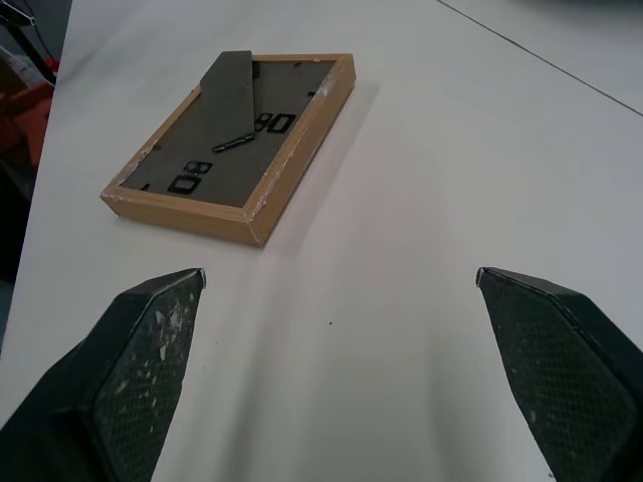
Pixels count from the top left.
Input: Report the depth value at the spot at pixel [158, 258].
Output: I'd estimate 8.9 inches.
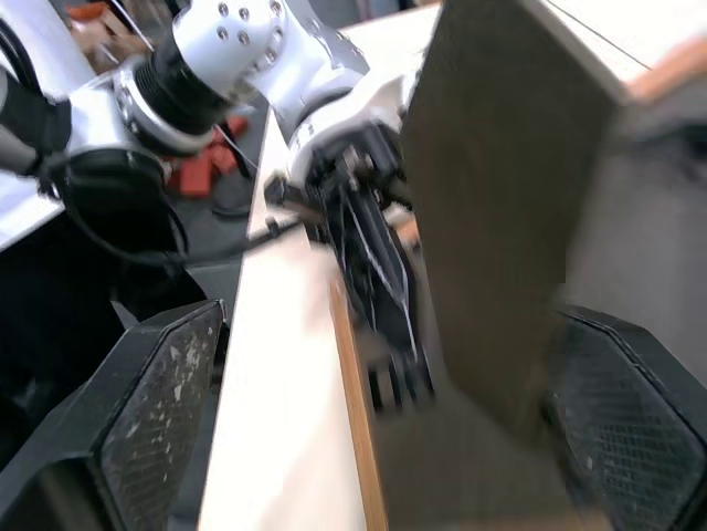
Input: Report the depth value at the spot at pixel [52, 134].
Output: I'd estimate 9.7 inches.
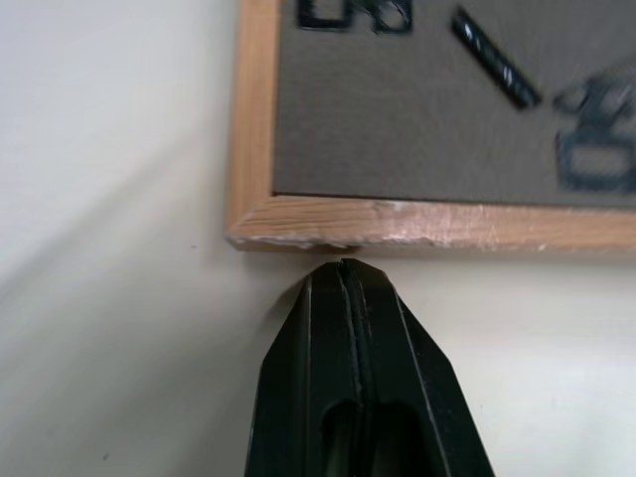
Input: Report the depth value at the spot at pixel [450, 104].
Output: I'd estimate 3.5 inches.
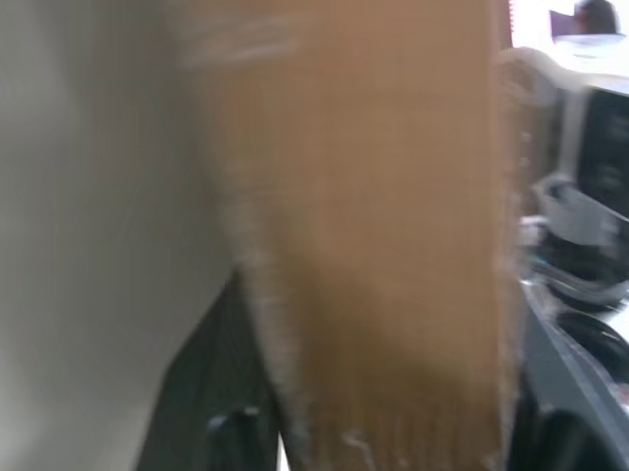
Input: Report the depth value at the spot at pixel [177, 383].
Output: I'd estimate 2.5 inches.
